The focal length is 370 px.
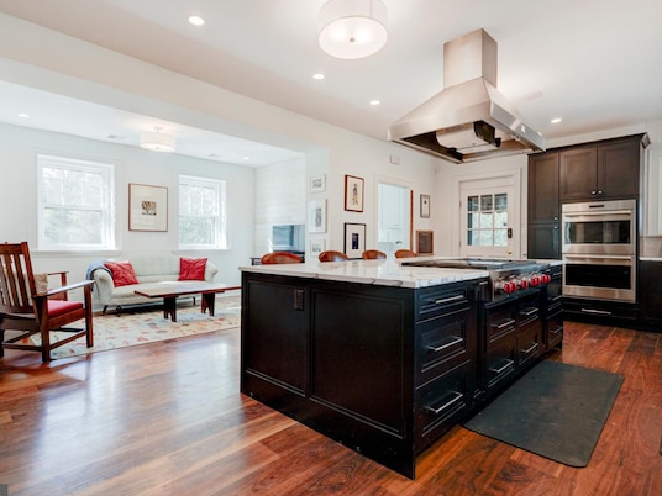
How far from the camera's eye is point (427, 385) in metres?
1.78

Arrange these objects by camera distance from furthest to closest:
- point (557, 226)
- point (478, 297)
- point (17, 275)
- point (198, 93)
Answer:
point (557, 226) > point (198, 93) > point (17, 275) > point (478, 297)

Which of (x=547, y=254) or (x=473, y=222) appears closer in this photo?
(x=547, y=254)

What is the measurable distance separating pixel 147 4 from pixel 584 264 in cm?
550

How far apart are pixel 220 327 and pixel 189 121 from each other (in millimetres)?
2446

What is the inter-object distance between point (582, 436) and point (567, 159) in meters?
4.16

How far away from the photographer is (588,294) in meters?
4.87

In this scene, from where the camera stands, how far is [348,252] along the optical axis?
210 inches

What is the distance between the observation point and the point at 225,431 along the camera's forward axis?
203 centimetres

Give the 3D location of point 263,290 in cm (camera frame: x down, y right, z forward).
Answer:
(28, -45, 242)

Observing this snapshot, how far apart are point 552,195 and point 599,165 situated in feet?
2.02

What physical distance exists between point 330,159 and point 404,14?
256 cm

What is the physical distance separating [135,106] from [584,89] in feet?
14.8

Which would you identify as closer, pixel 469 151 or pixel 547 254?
pixel 469 151

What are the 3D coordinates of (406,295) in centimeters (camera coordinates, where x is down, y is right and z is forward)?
(22, 34, 169)

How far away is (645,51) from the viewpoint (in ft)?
10.2

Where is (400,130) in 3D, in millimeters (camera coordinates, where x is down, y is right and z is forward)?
(-915, 537, 2868)

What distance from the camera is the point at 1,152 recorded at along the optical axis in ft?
16.2

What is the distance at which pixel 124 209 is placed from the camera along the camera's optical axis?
19.9ft

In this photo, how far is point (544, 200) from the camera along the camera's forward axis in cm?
528

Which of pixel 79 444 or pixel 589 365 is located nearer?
pixel 79 444

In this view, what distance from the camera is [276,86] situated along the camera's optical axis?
150 inches

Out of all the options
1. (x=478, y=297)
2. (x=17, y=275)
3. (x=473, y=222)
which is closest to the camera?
(x=478, y=297)
